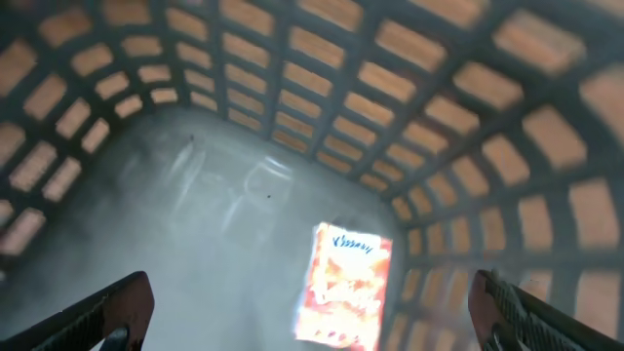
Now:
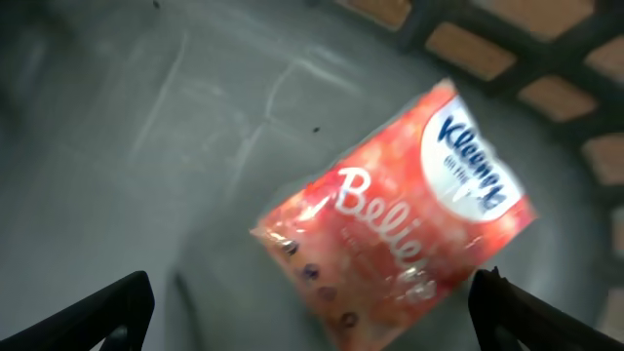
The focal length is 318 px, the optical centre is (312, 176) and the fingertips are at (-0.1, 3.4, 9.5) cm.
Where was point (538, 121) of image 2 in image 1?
[372, 192]
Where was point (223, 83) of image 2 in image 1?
[223, 173]
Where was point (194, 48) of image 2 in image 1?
[208, 157]
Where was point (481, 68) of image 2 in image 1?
[341, 169]
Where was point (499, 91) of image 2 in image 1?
[352, 179]
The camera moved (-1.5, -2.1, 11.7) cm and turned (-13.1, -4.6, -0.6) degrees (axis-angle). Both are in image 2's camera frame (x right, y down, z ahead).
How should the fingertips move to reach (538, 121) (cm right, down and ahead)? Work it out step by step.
Match in image 1: (372, 192)
Lens distortion: small
With the camera's turn undone = (372, 192) rotated by (13.1, 4.6, 0.6) degrees = (400, 119)
Shift in x = 400 − 538 = -138 px
Pixels from centre = 400 − 312 = 88 px
Depth = (focal length × move right − pixels from centre × move ahead) / shift = (318 × (-1.5) − 88 × 11.7) / (-138) = (-477 − 1029.6) / (-138) = -1506.6 / (-138) = 10.9 cm
Right of the camera ≈ 7.9 cm
Down from the camera ≈ -1.9 cm
Offset = (right, down, depth) − fingertips = (7.9, -1.9, 10.9) − (-0.1, 3.4, 9.5) = (8.0, -5.3, 1.4) cm
Would closing now pinch that exact spot? no
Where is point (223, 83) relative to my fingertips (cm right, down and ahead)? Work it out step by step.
Match in image 1: (223, 173)
Lens distortion: small
With the camera's turn undone = (223, 173) rotated by (13.1, 4.6, 0.6) degrees = (248, 99)
Shift in x = 248 − 223 = 25 px
Pixels from centre = 248 − 312 = -64 px
Depth = (focal length × move right − pixels from centre × move ahead) / shift = (318 × (-1.5) − (-64) × 11.7) / 25 = (-477 − (-748.8)) / 25 = 271.8 / 25 = 10.9 cm
Right of the camera = (x − centre x) × depth / focal length = (223 − 312) × 10.9 / 318 = -3.1 cm
Down from the camera = (y − centre y) × depth / focal length = (83 − 176) × 10.9 / 318 = -3.2 cm
Offset = (right, down, depth) − fingertips = (-3.1, -3.2, 10.9) − (-0.1, 3.4, 9.5) = (-3.0, -6.6, 1.4) cm
Would closing now pinch that exact spot? no
